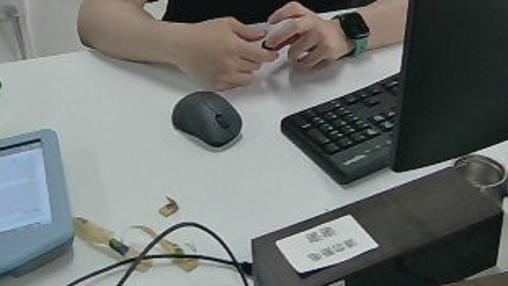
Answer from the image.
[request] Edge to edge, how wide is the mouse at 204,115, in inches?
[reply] 2.6 inches
